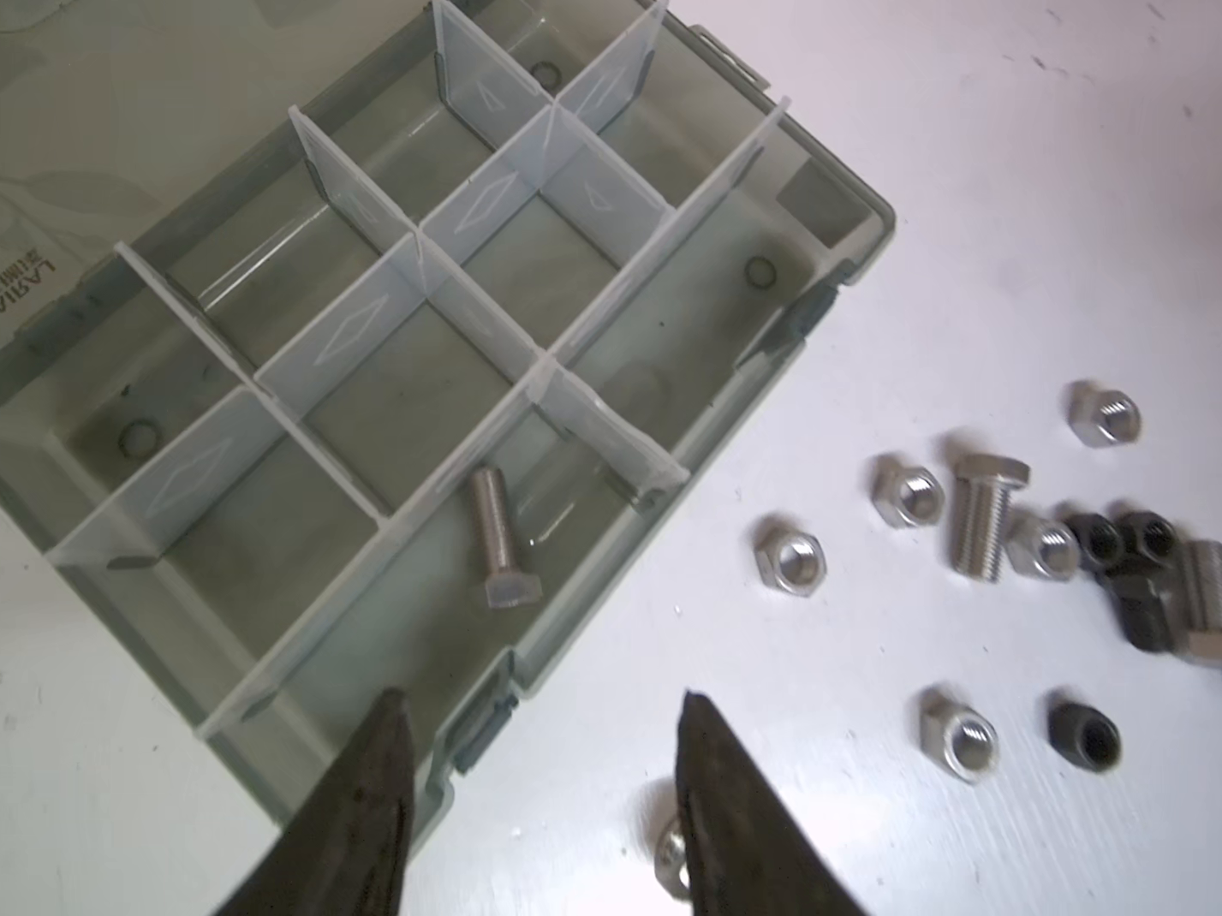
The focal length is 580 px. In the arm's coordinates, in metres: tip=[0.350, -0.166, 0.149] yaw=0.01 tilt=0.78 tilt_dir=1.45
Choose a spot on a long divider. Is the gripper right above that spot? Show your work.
Long divider: at (324, 607)
Spot straight below the gripper: (505, 656)
Error right in the picture: about -0.057 m
Error up in the picture: about 0.016 m
Picture right, in the arm's axes = (cos(yaw), sin(yaw)) = (cos(0.01), sin(0.01)) = (1.000, 0.010)
Picture up, in the arm's axes = (-sin(yaw), cos(yaw)) = (-0.010, 1.000)
Move = error right * picture right + error up * picture up = -0.057 * (1.000, 0.010) + 0.016 * (-0.010, 1.000) = (-0.057, 0.015) m
Target = tip + move = (0.350, -0.166) + (-0.057, 0.015) = (0.293, -0.151) m
Length of the move = sqrt((-0.057)^2 + 0.015^2) = 0.059 m
Lined up (within 0.02 m)? 0.059 >= 0.02, so no
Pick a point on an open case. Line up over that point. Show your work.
Open case: at (83, 112)
Spot straight below the gripper: (505, 656)
Error right in the picture: about -0.189 m
Error up in the picture: about 0.208 m
Picture right, in the arm's axes = (cos(yaw), sin(yaw)) = (cos(0.01), sin(0.01)) = (1.000, 0.010)
Picture up, in the arm's axes = (-sin(yaw), cos(yaw)) = (-0.010, 1.000)
Move = error right * picture right + error up * picture up = -0.189 * (1.000, 0.010) + 0.208 * (-0.010, 1.000) = (-0.191, 0.206) m
Target = tip + move = (0.350, -0.166) + (-0.191, 0.206) = (0.159, 0.040) m
Length of the move = sqrt((-0.191)^2 + 0.206^2) = 0.281 m
Lined up to begin with (within 0.02 m)? 0.281 >= 0.02, so no
